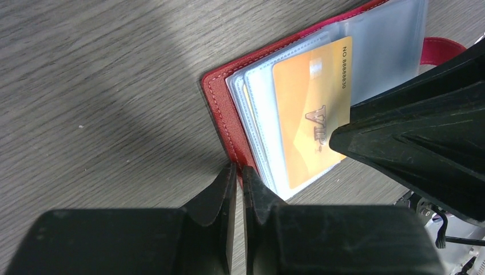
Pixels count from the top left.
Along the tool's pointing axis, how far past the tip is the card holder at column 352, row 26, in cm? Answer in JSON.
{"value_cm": 5.6}

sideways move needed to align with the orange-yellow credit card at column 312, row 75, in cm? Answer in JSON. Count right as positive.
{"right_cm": 4.2}

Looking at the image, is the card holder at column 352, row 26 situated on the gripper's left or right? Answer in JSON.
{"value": "right"}

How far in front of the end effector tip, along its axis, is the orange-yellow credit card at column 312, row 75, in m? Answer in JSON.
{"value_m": 0.032}

